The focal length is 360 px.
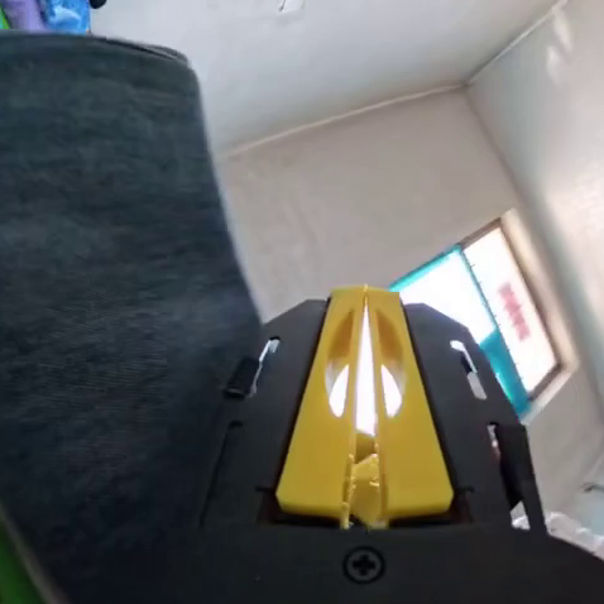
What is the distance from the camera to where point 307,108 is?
213.5 cm

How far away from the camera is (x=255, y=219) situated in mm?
2323

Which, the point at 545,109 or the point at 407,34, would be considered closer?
the point at 407,34

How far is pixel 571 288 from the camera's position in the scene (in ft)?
8.671

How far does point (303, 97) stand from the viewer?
198.8 centimetres

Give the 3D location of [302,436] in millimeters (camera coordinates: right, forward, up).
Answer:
(-1, 76, -30)

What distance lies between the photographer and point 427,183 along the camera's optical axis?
2595 millimetres

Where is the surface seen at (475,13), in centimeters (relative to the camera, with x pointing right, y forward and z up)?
(98.1, 154.3, 177.9)

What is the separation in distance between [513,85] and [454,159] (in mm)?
852

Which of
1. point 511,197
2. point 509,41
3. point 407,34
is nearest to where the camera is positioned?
point 407,34

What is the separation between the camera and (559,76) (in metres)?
1.843

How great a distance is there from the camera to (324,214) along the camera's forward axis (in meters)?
2.421

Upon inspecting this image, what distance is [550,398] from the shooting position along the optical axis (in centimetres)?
261.3

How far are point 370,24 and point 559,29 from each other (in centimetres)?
159.8

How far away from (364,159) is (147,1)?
1.944 meters

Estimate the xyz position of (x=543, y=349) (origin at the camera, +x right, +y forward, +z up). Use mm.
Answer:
(2281, 2853, -489)

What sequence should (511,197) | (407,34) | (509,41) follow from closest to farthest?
1. (407,34)
2. (509,41)
3. (511,197)

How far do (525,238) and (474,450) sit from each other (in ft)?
10.939

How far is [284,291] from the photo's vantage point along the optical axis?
2342 mm

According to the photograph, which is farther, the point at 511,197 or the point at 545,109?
the point at 511,197

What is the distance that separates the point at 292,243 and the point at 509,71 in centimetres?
231.2

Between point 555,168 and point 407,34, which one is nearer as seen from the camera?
point 407,34

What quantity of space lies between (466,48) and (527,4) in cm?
57.0
